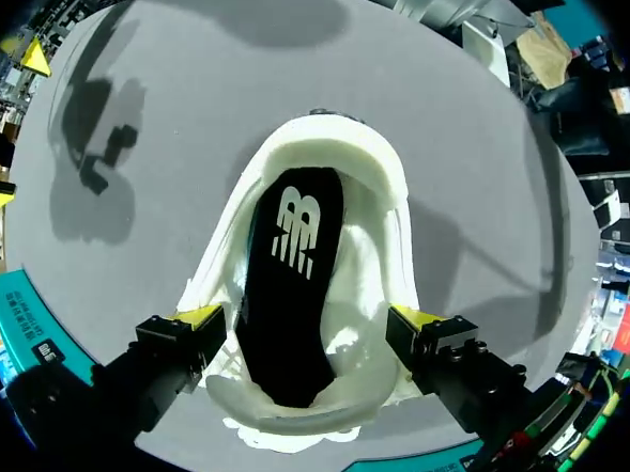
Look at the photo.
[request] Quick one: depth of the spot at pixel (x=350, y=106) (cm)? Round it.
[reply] Around 18 centimetres
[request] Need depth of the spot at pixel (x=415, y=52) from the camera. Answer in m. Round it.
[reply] Around 0.17 metres
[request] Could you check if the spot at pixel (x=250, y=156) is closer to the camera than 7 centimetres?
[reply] No
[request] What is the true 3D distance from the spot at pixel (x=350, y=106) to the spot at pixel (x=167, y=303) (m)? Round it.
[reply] Around 0.25 metres
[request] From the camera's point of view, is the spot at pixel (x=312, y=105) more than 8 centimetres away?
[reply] Yes
